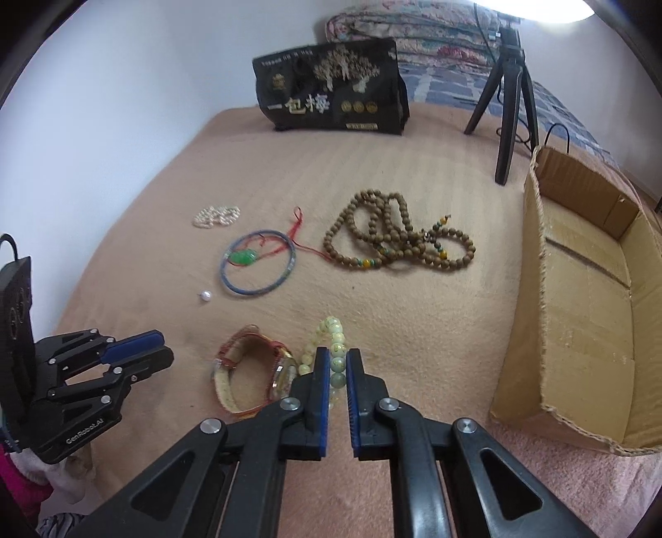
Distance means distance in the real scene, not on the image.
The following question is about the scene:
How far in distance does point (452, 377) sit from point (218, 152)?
0.476 meters

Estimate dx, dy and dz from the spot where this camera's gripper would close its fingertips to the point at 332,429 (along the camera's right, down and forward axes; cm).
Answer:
(-0.1, 5.1, 1.1)

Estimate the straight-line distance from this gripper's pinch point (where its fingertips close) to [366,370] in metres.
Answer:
0.038

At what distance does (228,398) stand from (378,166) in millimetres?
278

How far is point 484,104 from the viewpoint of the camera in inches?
9.26

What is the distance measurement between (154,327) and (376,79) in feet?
1.296

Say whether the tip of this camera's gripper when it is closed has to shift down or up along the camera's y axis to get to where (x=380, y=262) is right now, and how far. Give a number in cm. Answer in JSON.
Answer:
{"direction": "up", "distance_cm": 5.6}

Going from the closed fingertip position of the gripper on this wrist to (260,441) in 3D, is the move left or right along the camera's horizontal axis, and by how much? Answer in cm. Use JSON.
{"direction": "left", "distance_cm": 2.2}

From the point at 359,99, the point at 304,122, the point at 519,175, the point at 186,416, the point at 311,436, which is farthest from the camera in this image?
the point at 304,122

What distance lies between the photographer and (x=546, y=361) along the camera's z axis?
7.7cm

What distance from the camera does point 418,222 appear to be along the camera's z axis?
0.213 m

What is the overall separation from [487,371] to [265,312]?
16.7cm

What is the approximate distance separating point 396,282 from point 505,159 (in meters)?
0.216

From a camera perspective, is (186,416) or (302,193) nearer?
(186,416)

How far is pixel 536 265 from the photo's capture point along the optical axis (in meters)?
0.117

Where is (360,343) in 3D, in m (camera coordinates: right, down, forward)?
(0.018, 0.037, 0.167)

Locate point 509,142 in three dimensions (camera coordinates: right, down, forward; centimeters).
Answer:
(20.4, -16.8, 20.6)

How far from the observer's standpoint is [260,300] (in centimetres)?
19.9

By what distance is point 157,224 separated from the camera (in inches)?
11.81

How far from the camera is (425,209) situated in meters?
0.221

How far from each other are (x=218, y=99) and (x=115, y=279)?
51.4cm

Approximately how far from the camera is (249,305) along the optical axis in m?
0.199

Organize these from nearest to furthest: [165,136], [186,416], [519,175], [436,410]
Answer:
[436,410]
[186,416]
[519,175]
[165,136]

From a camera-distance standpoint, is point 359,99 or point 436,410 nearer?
point 436,410

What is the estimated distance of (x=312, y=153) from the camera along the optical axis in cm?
31.0

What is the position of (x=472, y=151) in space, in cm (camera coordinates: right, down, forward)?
(18.9, -18.4, 27.0)

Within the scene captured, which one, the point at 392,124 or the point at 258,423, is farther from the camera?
the point at 392,124
